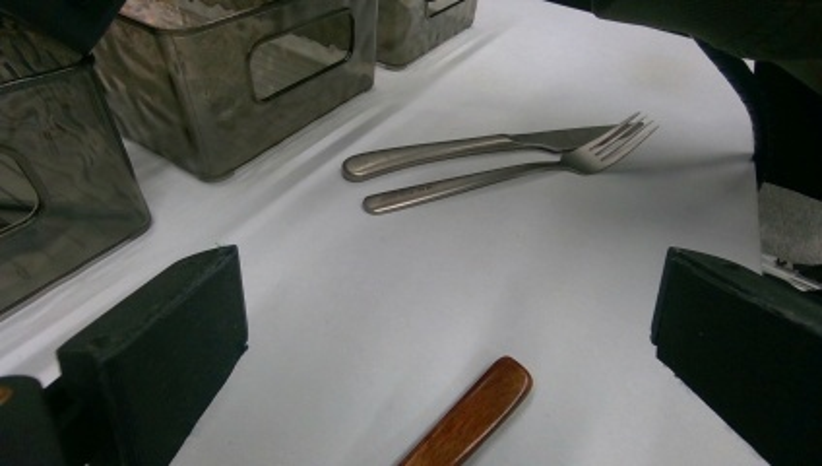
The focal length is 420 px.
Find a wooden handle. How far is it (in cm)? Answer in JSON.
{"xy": [475, 416], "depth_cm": 14.3}
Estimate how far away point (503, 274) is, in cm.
19.7
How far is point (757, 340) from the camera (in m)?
0.06
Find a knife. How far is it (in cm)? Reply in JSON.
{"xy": [367, 166], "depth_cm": 23.4}
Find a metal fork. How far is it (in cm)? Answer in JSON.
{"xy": [586, 160], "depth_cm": 26.5}
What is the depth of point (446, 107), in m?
0.30
